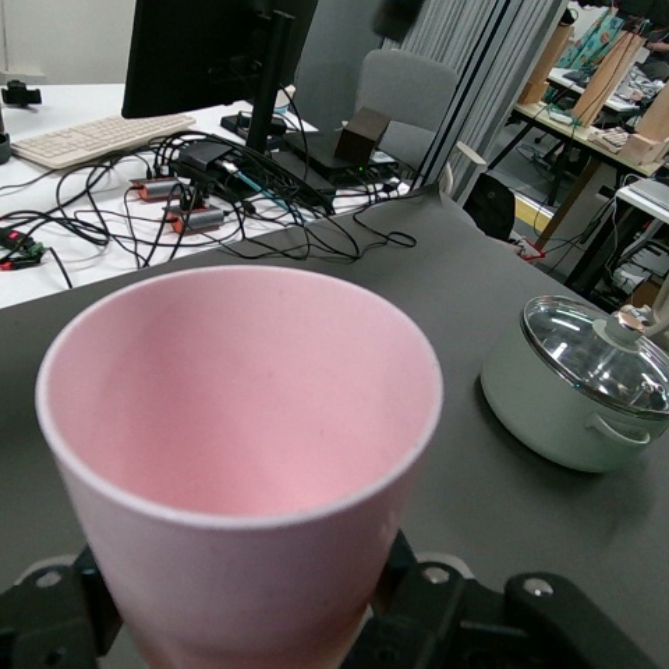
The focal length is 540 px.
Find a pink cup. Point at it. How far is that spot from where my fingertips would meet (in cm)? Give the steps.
Where the fingertips would meet: pixel (254, 544), depth ≈ 16.4 cm
Pink cup: pixel (239, 417), depth ≈ 14.2 cm
Ahead = object depth - fingertip depth = 14.2 - 16.4 = -2.2 cm
Right of the fingertips ≈ -0.3 cm
Down from the fingertips ≈ -4.2 cm
Straight-line distance = sqrt(ahead^2 + right^2 + down^2) = sqrt((-2.2)^2 + (-0.3)^2 + (-4.2)^2) = 4.8 cm
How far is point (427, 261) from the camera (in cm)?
108.5
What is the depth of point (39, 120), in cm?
109.4
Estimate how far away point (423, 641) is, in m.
0.09
